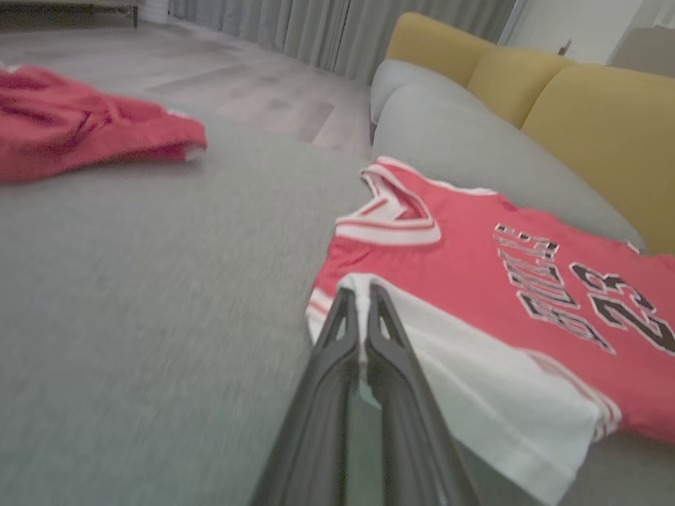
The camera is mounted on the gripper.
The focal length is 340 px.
- What's the depth to the spot at 171,46? (Unit: cm)
- 224 cm.
- What's the depth to the spot at 405,128? (Unit: cm)
- 84 cm.
- What's the depth to the spot at 277,27? (Unit: cm)
- 322 cm.
- What's the depth to the spot at 562,113? (Unit: cm)
- 121 cm.
- What's the depth to the spot at 15,340? (Unit: cm)
- 14 cm.
- What's the depth to the spot at 346,116? (Unit: cm)
- 211 cm.
- camera to the spot at 627,36 distance pls
(Unit: cm)
- 143 cm.
- If I drew a straight line from the spot at 405,128 to the spot at 277,27, how long would it be? (Unit: cm)
- 304 cm.
